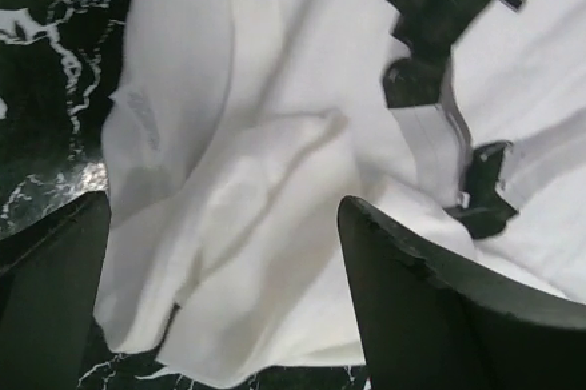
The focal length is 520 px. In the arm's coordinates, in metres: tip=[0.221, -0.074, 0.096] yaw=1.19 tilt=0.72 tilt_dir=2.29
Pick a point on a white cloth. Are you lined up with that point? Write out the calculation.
White cloth: pixel (191, 139)
Going straight down, the gripper lands at: (161, 153)
Gap right in the image ≈ 0.012 m
Gap up in the image ≈ 0.006 m
Image right, in the arm's axes = (cos(yaw), sin(yaw)) = (cos(1.19), sin(1.19)) = (0.372, 0.928)
Image up, in the arm's axes = (-sin(yaw), cos(yaw)) = (-0.928, 0.372)
Move = gap right × image right + gap up × image up = 0.012 × (0.372, 0.928) + 0.006 × (-0.928, 0.372) = (-0.001, 0.013) m
New position = tip + move = (0.221, -0.074) + (-0.001, 0.013) = (0.220, -0.061) m
Distance to move = √((-0.001)² + 0.013²) = 0.013 m
Lined up (within 0.02 m)? 0.013 < 0.02, so yes
